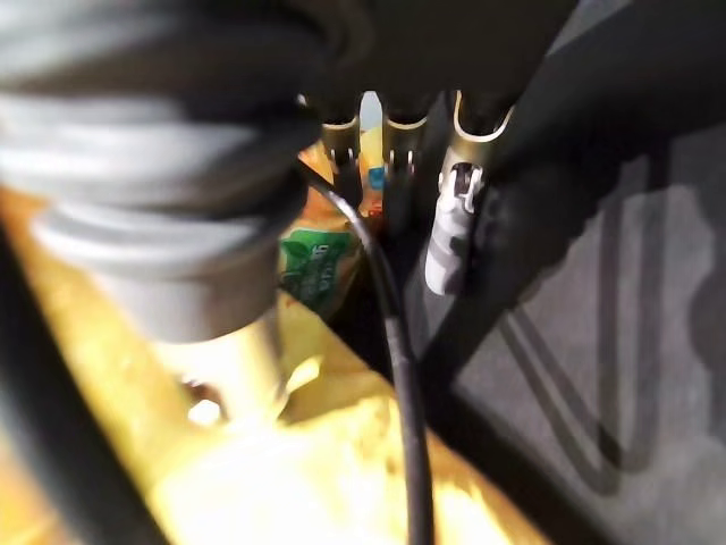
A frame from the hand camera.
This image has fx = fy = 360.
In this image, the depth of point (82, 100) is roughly 7.5 cm.
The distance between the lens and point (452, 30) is 7.6 cm.
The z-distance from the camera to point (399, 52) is 8.0 cm.
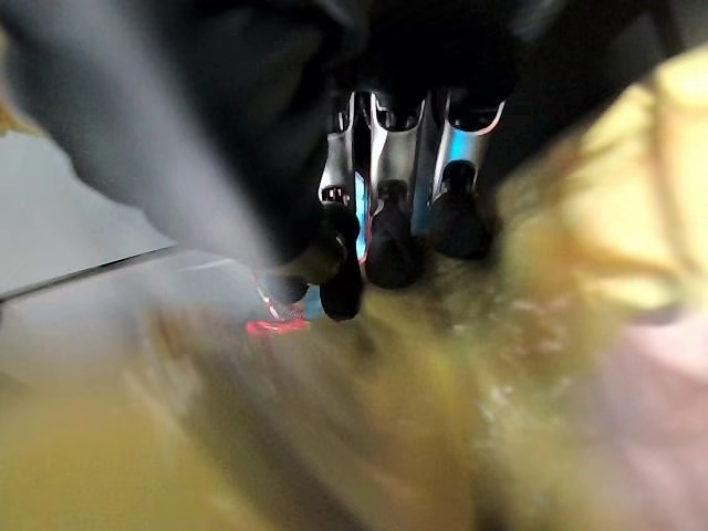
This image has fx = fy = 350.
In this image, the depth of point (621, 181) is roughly 13.5 cm.
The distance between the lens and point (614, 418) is 11.6 cm.
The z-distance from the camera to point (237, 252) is 7.4 cm.
